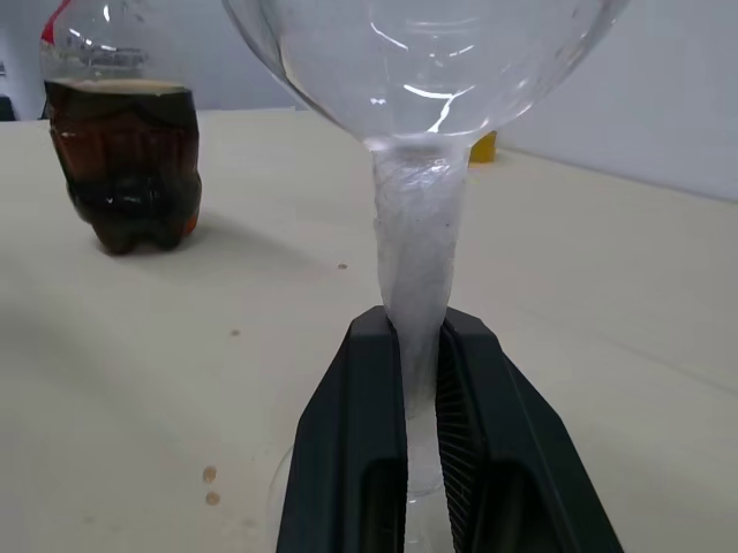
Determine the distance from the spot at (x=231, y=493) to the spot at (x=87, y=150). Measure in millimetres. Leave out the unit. 181
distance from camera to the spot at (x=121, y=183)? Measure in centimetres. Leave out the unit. 23
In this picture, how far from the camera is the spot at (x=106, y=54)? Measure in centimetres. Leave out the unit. 21
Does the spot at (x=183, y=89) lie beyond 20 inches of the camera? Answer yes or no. no
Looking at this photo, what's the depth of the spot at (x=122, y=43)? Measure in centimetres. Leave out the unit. 21
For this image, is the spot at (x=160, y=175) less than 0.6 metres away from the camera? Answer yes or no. yes
